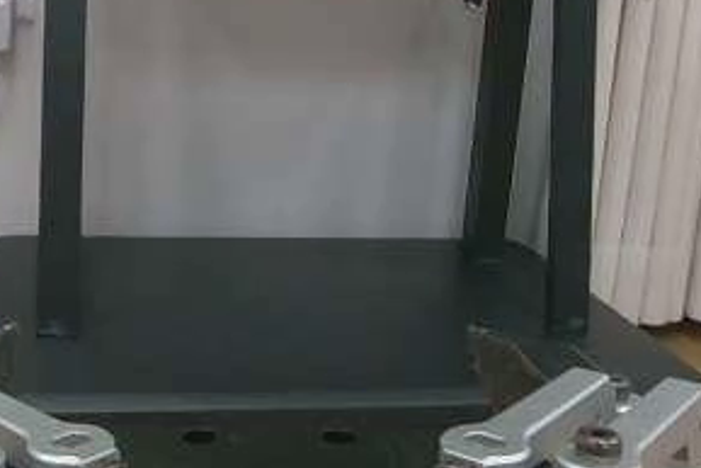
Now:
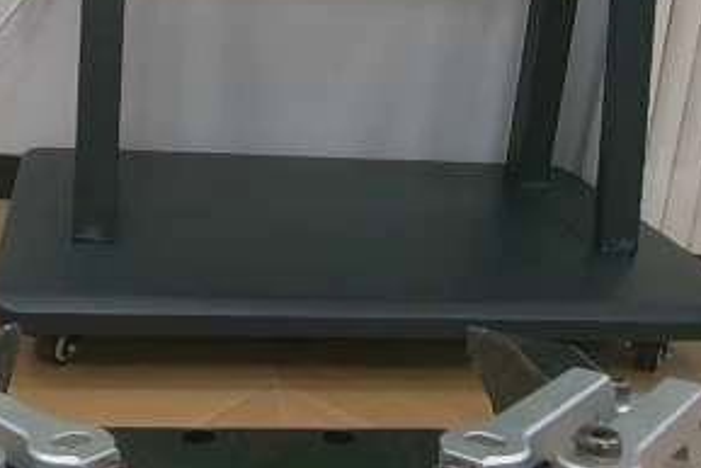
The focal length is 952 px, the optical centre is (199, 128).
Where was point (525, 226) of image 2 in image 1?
[480, 305]
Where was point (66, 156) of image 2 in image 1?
[30, 242]
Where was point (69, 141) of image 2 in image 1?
[32, 228]
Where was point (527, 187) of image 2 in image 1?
[482, 263]
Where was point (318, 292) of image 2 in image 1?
[279, 382]
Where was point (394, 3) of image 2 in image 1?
[348, 86]
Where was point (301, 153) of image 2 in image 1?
[263, 234]
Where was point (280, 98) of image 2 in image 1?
[240, 180]
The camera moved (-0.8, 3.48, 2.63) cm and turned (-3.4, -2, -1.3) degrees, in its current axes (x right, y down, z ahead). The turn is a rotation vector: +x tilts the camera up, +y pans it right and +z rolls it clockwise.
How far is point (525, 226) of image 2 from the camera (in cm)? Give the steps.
Match in image 1: (480, 305)
Lens distortion: small
With the camera's turn undone = (480, 305) rotated by (3.4, 2, 1.3) degrees = (510, 255)
Parallax in y = 255 - 226 = 29 px
Pixels from centre = 255 - 128 = 127 px
Depth = (focal length * move down - pixels from centre * move ahead) / parallax = (952 * 3.48 - 127 * 2.63) / 29 = (3312.96 - 334.01) / 29 = 2978.95 / 29 = 102.7 cm
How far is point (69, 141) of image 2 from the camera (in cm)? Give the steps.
Match in image 1: (32, 228)
Lens distortion: small
With the camera's turn undone = (32, 228) rotated by (3.4, 2, 1.3) degrees = (65, 167)
Parallax in y = 167 - 141 = 26 px
Pixels from centre = 167 - 128 = 39 px
Depth = (focal length * move down - pixels from centre * move ahead) / parallax = (952 * 3.48 - 39 * 2.63) / 26 = (3312.96 - 102.57) / 26 = 3210.39 / 26 = 123.5 cm
